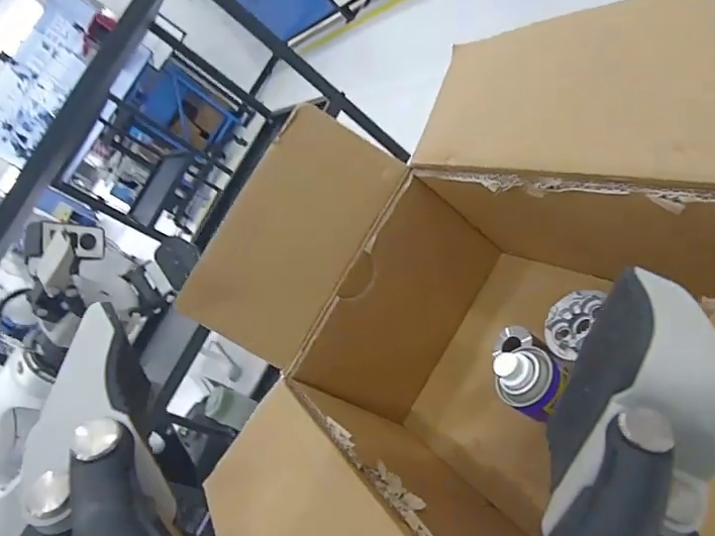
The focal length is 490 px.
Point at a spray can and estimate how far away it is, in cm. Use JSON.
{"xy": [527, 377], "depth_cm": 32.3}
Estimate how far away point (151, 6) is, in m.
0.729
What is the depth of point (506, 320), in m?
0.494
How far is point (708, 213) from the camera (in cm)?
24.3
